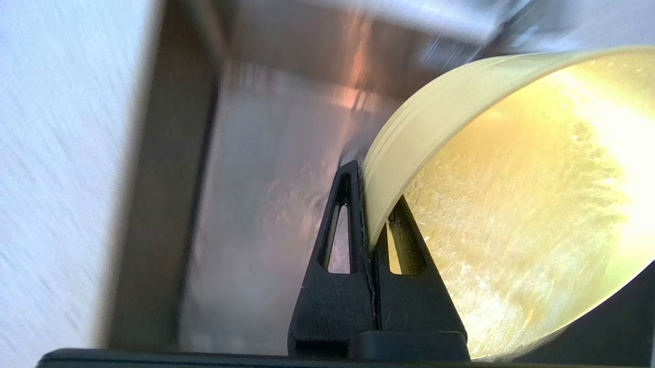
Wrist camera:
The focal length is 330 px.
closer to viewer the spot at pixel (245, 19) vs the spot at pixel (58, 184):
The spot at pixel (58, 184).
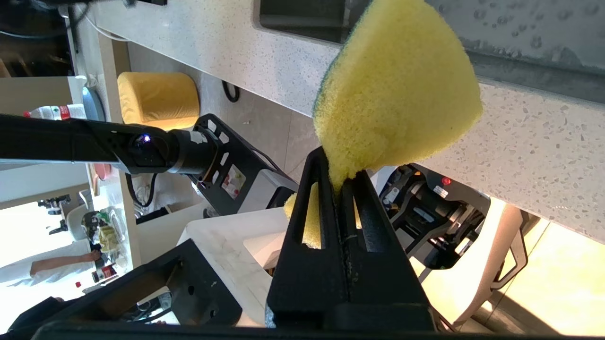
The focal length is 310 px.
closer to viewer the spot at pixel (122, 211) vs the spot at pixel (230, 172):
The spot at pixel (230, 172).
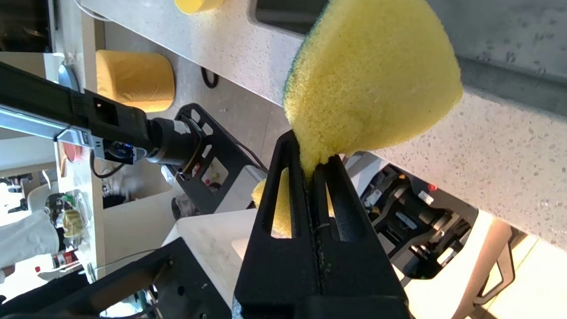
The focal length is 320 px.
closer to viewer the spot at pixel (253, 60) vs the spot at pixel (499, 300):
The spot at pixel (253, 60).
